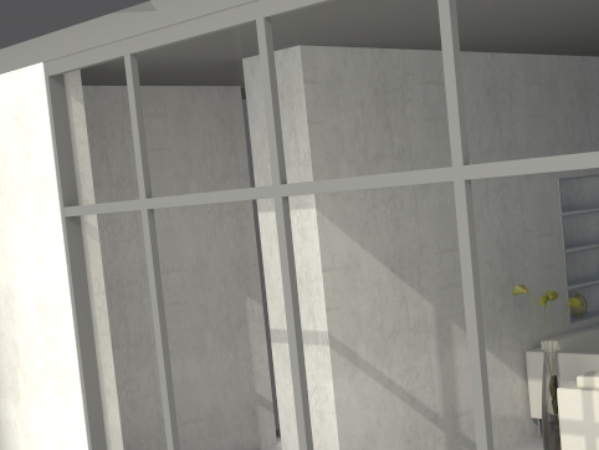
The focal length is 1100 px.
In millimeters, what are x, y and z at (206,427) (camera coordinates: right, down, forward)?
(-614, 1344, 7353)

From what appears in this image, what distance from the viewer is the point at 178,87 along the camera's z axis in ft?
24.1

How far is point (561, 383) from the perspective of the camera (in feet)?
22.2

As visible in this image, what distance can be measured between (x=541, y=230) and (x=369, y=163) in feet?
5.30

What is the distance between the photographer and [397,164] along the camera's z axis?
6.30 m

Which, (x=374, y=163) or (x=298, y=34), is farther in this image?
(x=374, y=163)

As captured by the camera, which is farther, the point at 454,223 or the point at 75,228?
the point at 454,223

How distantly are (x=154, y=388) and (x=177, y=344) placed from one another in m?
0.32

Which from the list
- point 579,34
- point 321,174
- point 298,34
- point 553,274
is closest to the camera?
point 298,34

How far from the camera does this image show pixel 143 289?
23.3 feet

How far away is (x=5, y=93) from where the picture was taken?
604cm

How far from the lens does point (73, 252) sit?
5.75 metres

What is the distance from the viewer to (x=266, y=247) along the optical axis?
6.21m

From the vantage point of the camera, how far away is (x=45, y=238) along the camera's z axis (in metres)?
5.89

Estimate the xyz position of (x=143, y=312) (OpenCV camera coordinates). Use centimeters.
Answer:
(-98, 56, 708)

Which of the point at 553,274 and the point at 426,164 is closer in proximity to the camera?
the point at 426,164

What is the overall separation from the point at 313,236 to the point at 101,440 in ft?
5.04

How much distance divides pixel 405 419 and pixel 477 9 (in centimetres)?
242

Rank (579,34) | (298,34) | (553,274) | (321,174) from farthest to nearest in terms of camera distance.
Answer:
(553,274) → (579,34) → (321,174) → (298,34)

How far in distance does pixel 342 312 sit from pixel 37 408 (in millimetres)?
1748

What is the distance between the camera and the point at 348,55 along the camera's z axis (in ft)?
20.0

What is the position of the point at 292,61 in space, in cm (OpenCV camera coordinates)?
(-3, -86, 591)

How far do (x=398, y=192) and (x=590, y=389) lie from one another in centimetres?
159
